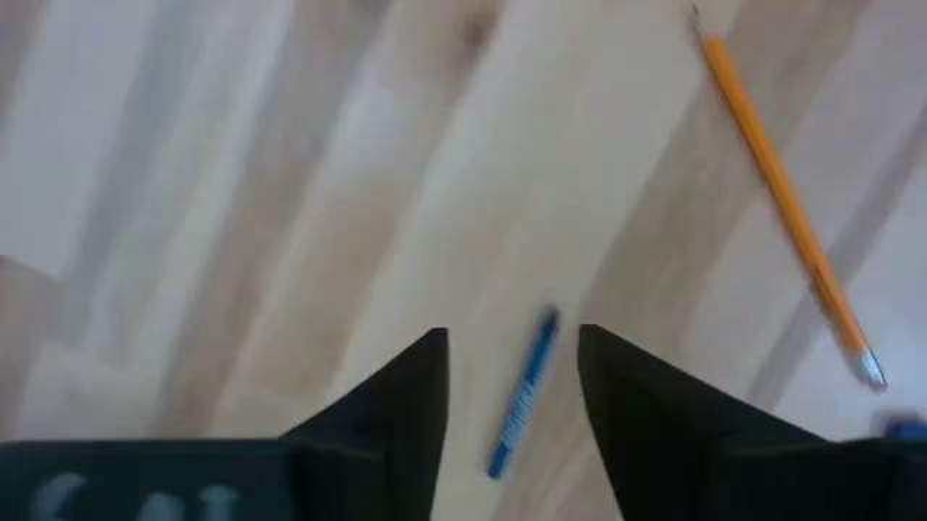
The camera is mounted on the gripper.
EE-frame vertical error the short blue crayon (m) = down by 0.079
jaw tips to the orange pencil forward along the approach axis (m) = 0.110
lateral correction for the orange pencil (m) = right by 0.131
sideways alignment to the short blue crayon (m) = right by 0.015
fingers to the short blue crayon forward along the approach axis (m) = 0.093
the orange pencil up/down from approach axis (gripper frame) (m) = up by 0.010
